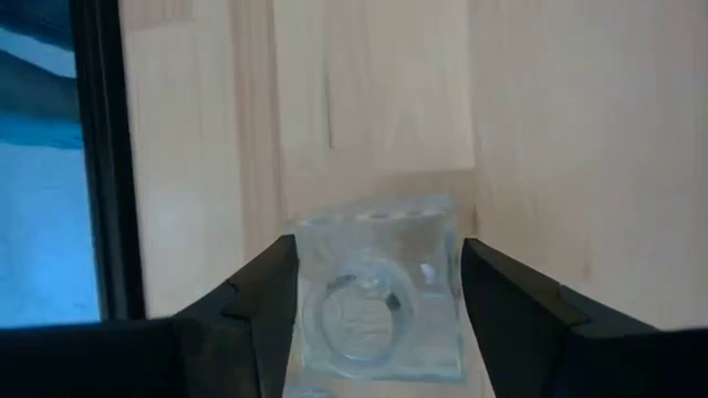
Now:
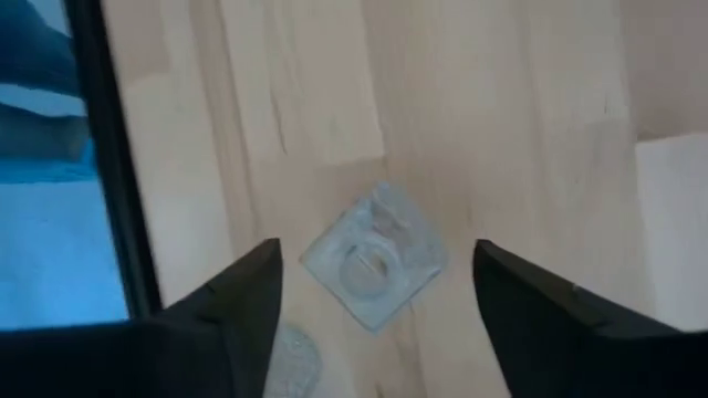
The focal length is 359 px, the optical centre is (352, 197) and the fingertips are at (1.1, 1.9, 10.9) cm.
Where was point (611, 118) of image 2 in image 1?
out of view
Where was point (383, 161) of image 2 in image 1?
[471, 175]
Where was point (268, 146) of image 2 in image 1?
[309, 136]
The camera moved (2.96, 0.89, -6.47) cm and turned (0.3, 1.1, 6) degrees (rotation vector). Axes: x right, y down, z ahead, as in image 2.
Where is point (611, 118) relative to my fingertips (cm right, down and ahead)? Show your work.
In image 1: out of view, so can't triangulate
Depth by eye ≈ 19.8 cm
Right of the camera ≈ 14.5 cm
Down from the camera ≈ -4.4 cm
Offset = (right, down, depth) - fingertips = (14.5, -4.4, 19.8) - (1.1, 1.9, 10.9) = (13.4, -6.3, 8.9) cm
Between the fingers? no
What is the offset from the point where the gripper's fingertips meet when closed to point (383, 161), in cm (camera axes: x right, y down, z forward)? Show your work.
In image 1: (471, 175)
Lens distortion: small
With the camera's turn undone = (471, 175) rotated by (-0.3, -1.1, -6) degrees = (461, 165)
Parallax in x = 461 - 383 = 78 px
Pixels from centre = 461 - 352 = 109 px
Depth = (focal length · move right - pixels from centre · move ahead) / parallax = (359 · 2.96 - 109 · (-6.47)) / 78 = (1062.64 - (-705.23)) / 78 = 1767.87 / 78 = 22.7 cm
Right of the camera = (x - centre x) · depth / focal length = (383 - 352) · 22.7 / 359 = 2.0 cm
Down from the camera = (y - centre y) · depth / focal length = (161 - 197) · 22.7 / 359 = -2.3 cm
Offset = (right, down, depth) - fingertips = (2.0, -2.3, 22.7) - (1.1, 1.9, 10.9) = (0.9, -4.2, 11.8) cm
Between the fingers? no
